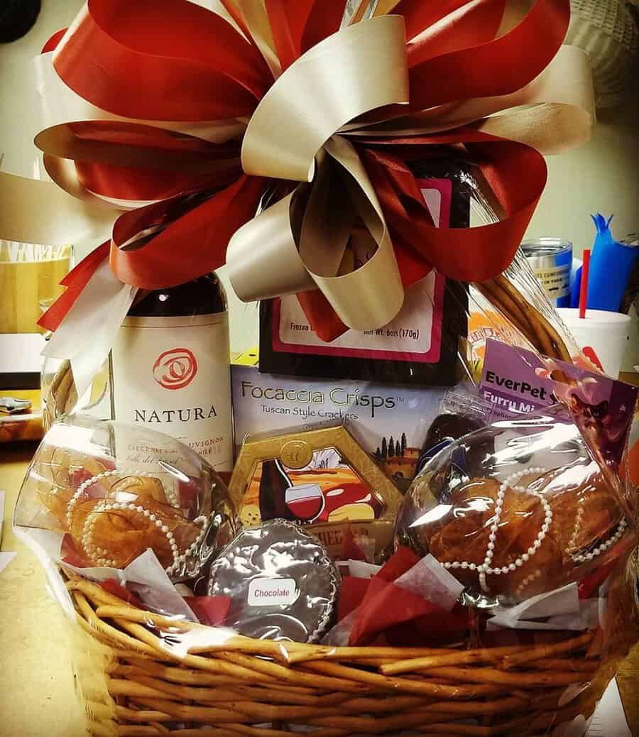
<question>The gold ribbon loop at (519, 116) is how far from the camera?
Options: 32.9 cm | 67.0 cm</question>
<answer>67.0 cm</answer>
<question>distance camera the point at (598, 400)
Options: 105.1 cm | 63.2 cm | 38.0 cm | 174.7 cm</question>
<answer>63.2 cm</answer>
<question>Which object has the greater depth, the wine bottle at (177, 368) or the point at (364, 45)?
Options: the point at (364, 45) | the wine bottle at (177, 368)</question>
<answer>the wine bottle at (177, 368)</answer>
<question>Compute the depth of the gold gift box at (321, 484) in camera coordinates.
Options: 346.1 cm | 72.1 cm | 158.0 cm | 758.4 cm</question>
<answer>72.1 cm</answer>
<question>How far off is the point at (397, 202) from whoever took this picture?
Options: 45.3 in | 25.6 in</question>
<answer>25.6 in</answer>
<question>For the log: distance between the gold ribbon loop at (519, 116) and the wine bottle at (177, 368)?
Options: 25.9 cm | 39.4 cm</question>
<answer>25.9 cm</answer>
